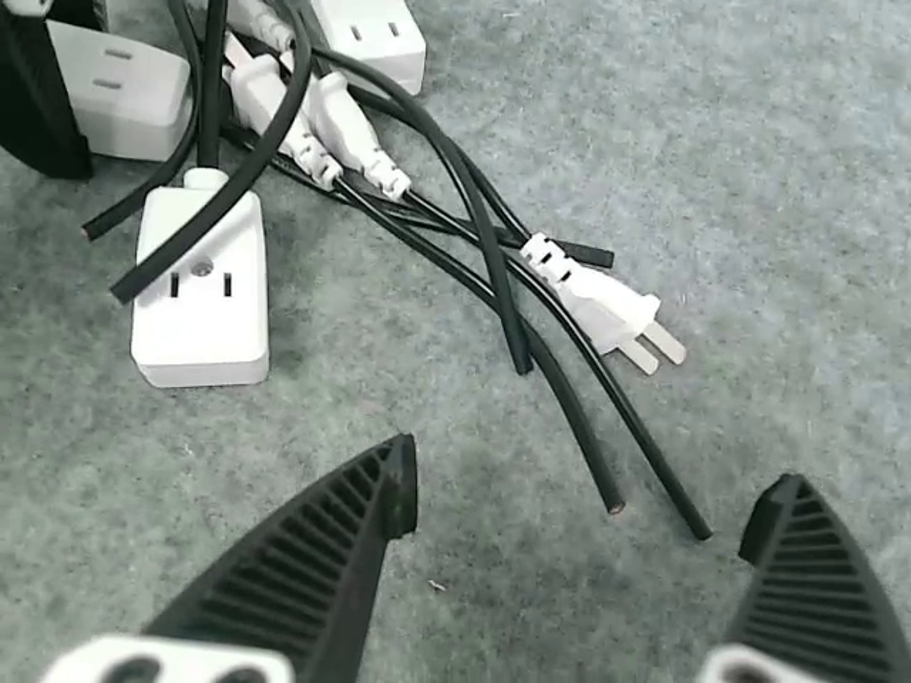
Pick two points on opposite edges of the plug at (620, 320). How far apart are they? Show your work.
Actual span ≈ 5.1 cm
Edge pixels: (537, 274), (685, 356)
Apparent span = √((685 − 537)² + (356 − 274)²) = 169 px
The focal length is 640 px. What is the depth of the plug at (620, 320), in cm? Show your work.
Depth = focal length × actual span / apparent span = 640 × 5.1 / 169 = 19.3 cm
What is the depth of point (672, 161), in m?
0.22
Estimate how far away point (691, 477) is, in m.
0.18
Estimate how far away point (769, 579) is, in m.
0.09
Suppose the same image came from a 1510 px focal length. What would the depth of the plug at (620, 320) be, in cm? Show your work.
Depth = focal length × actual span / apparent span = 1510 × 5.1 / 169 = 45.6 cm
